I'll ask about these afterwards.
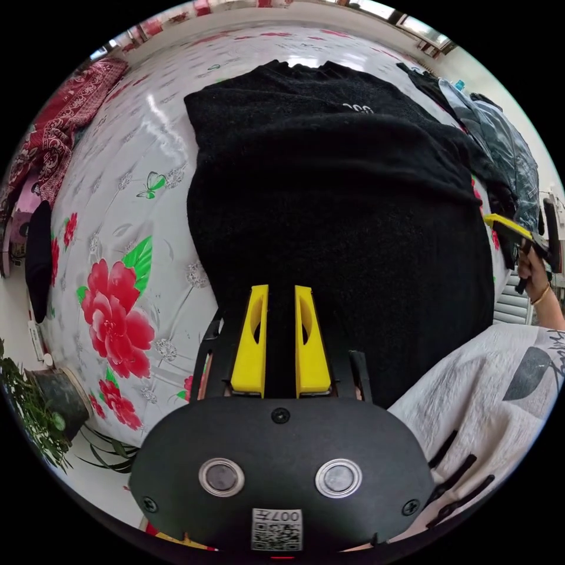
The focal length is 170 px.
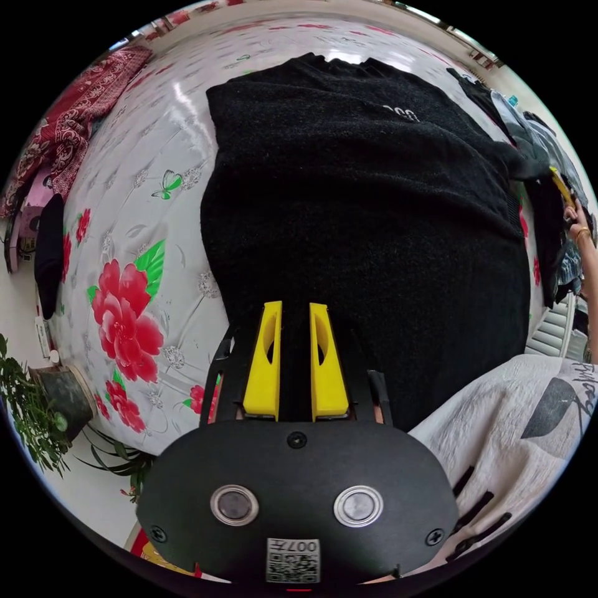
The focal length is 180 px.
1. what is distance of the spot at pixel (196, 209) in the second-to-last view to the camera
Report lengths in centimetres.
14.6
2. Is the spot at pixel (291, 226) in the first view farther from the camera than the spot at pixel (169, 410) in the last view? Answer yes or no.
No.
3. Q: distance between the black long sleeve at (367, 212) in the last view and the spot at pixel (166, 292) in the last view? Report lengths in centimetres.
22.3
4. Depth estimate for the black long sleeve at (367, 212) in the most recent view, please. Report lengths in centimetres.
14.3
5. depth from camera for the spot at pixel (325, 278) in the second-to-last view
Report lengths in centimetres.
15.4
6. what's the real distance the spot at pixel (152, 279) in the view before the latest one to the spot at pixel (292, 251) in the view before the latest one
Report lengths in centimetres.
16.1
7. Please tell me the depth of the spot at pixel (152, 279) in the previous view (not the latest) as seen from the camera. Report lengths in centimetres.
15.3
